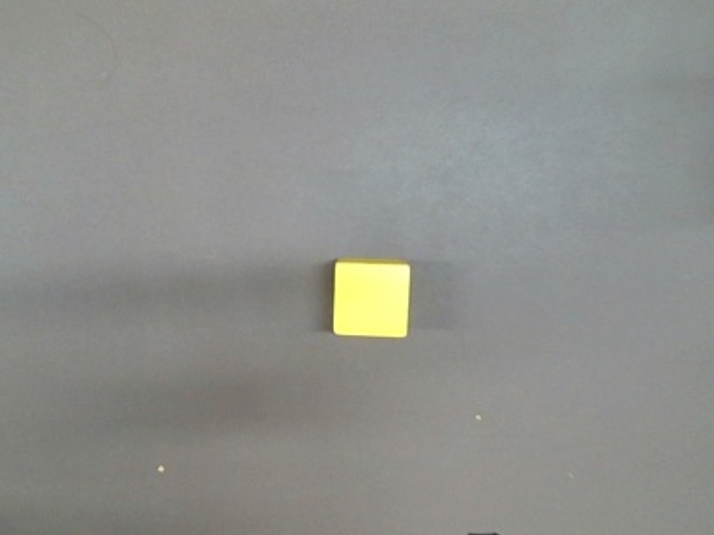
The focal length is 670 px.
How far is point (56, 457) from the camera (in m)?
0.53
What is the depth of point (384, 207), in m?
0.48
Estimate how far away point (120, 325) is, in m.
0.51
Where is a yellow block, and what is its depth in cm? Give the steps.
Pixel: (369, 299)
Edge pixels: (332, 297), (410, 297)
Apparent size = 410 − 332 = 78 px
True size ≈ 5.2 cm
Distance from the camera = focal length × true size / apparent size = 670 × 5.2 / 78 = 44.7 cm
